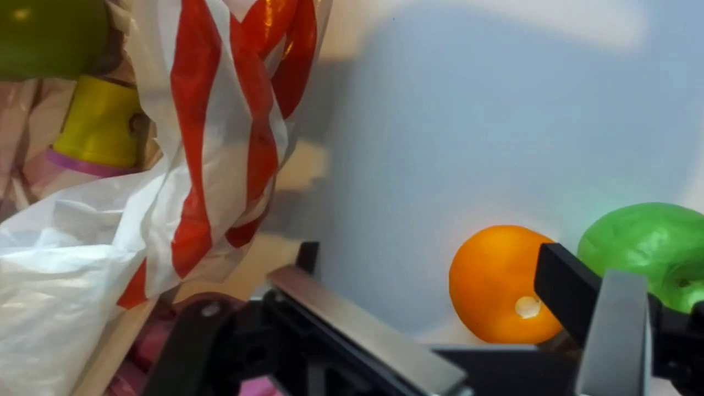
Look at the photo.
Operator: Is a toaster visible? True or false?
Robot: False
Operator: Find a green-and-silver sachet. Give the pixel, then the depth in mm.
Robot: I can't find the green-and-silver sachet in this picture.
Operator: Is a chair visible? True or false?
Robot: False
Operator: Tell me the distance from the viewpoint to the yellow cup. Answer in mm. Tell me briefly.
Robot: Somewhere near 243 mm.
